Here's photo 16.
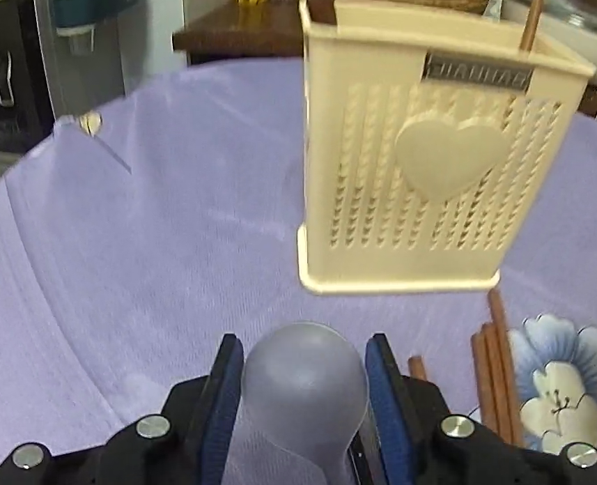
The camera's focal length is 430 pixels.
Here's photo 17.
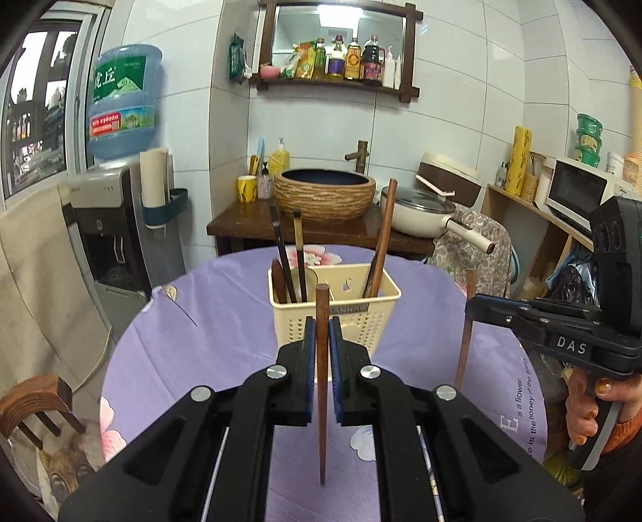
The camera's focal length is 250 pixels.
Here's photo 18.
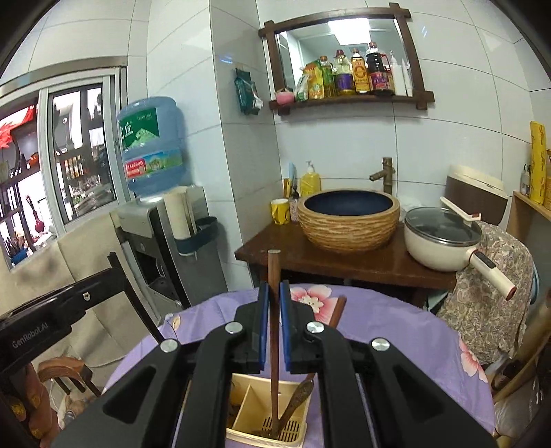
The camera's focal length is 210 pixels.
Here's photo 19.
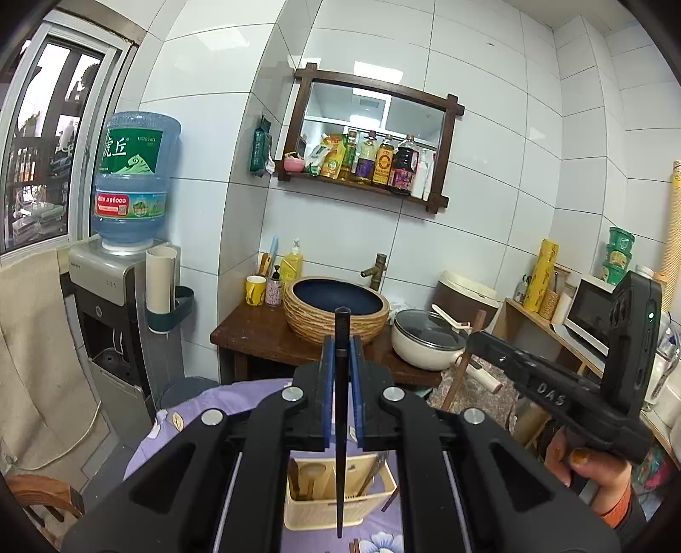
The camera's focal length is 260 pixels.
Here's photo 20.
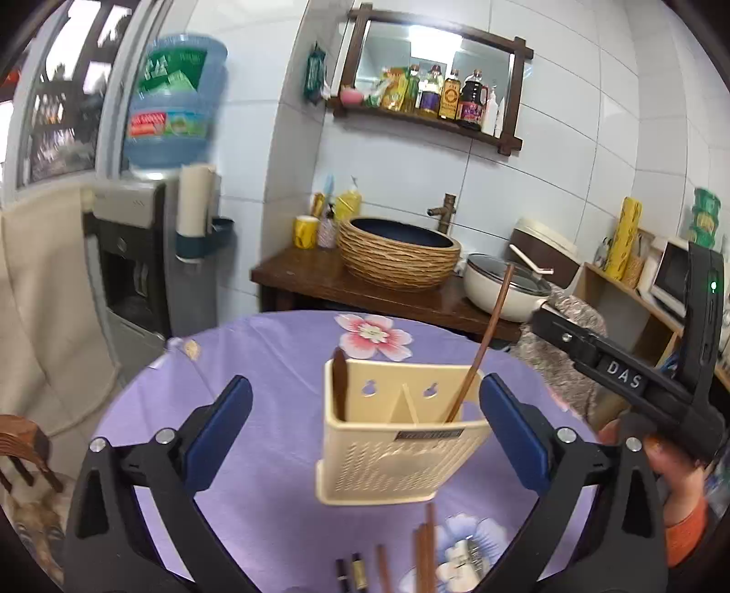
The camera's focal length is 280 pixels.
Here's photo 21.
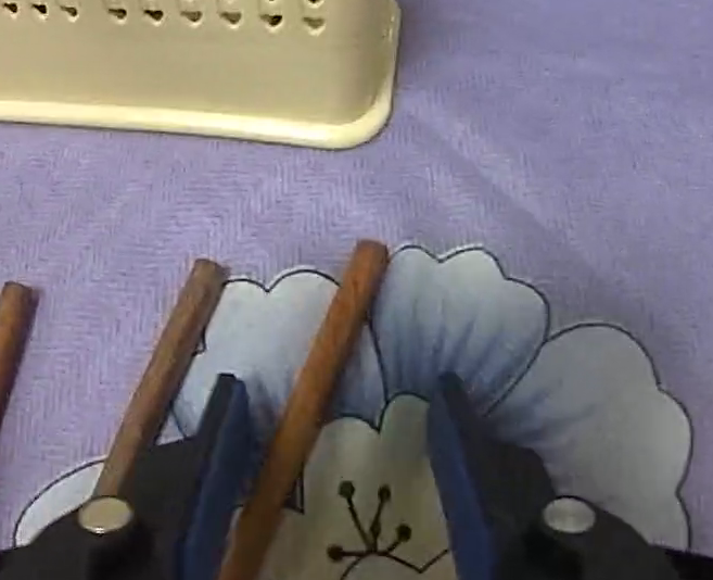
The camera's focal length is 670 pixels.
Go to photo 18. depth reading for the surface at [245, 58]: 70.3cm
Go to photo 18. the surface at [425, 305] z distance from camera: 56.4cm
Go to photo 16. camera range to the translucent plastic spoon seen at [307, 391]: 11.4cm
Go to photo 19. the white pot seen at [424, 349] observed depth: 76.0cm
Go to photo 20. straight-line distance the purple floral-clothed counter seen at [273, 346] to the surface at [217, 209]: 55.2cm
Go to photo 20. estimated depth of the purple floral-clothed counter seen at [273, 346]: 44.5cm
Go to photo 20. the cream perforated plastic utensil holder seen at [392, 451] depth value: 18.6cm
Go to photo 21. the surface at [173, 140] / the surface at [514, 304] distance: 9.2cm
